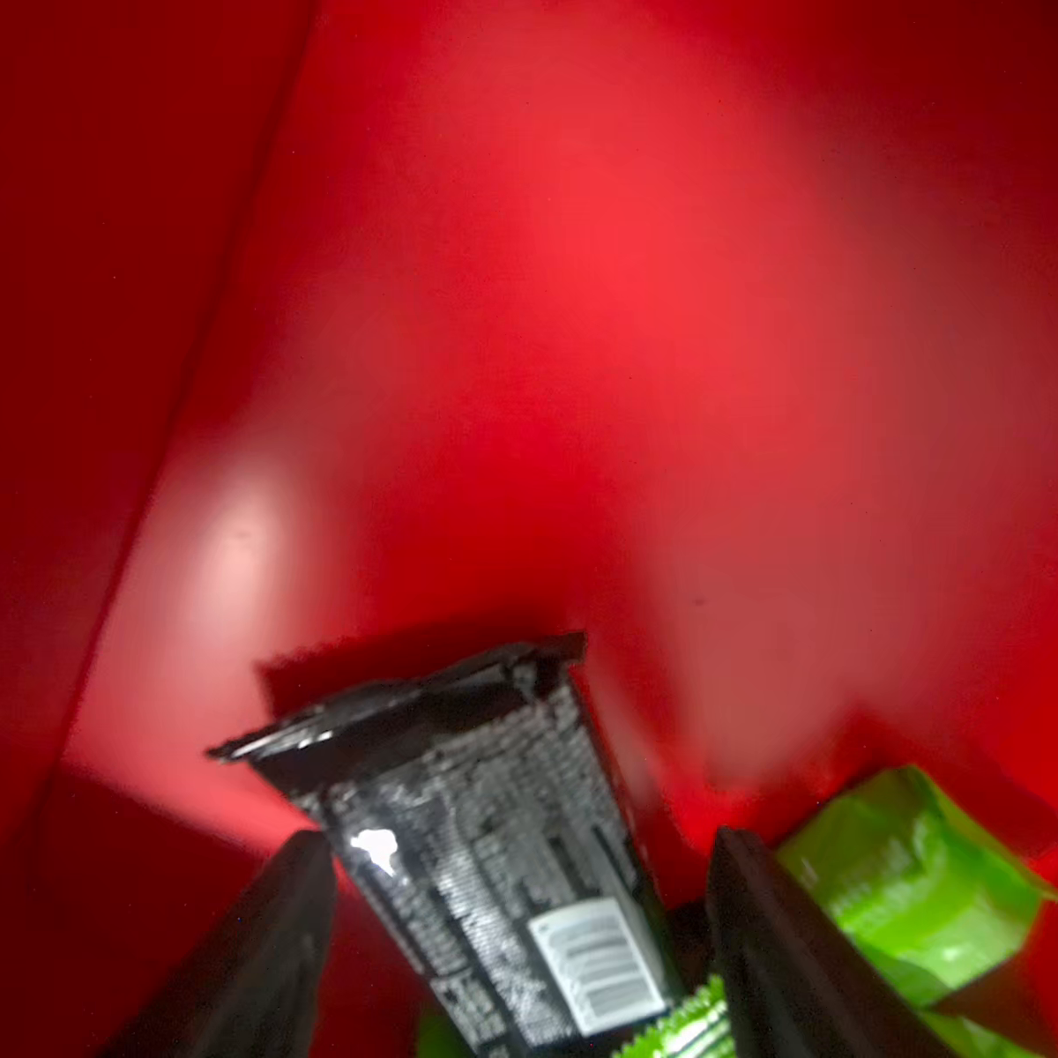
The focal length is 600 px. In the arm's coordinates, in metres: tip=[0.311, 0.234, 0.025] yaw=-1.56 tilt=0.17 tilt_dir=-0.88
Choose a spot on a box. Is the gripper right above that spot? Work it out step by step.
Box: pixel (603, 275)
Going straight down, the gripper lands at: (522, 859)
Gap right in the picture ~ 0.011 m
Gap up in the picture ~ 0.081 m
Picture right, in the arm's axes = (cos(yaw), sin(yaw)) = (cos(-1.56), sin(-1.56)) = (0.011, -1.000)
Picture up, in the arm's axes = (-sin(yaw), cos(yaw)) = (1.000, 0.011)
Move = gap right * picture right + gap up * picture up = 0.011 * (0.011, -1.000) + 0.081 * (1.000, 0.011) = (0.081, -0.010) m
New position = tip + move = (0.311, 0.234) + (0.081, -0.010) = (0.392, 0.224) m
Distance to move = sqrt(0.081**2 + (-0.010)**2) = 0.082 m
Lined up (within 0.02 m)? 0.082 >= 0.02, so no
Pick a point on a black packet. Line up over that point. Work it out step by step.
Black packet: pixel (466, 778)
Going straight down, the gripper lands at: (522, 859)
Gap right in the picture ~ -0.008 m
Gap up in the picture ~ 0.021 m
Picture right, in the arm's axes = (cos(yaw), sin(yaw)) = (cos(-1.56), sin(-1.56)) = (0.011, -1.000)
Picture up, in the arm's axes = (-sin(yaw), cos(yaw)) = (1.000, 0.011)
Move = gap right * picture right + gap up * picture up = -0.008 * (0.011, -1.000) + 0.021 * (1.000, 0.011) = (0.021, 0.008) m
New position = tip + move = (0.311, 0.234) + (0.021, 0.008) = (0.332, 0.242) m
Distance to move = sqrt(0.021**2 + 0.008**2) = 0.022 m
Lined up before the move (within 0.02 m)? 0.022 >= 0.02, so no
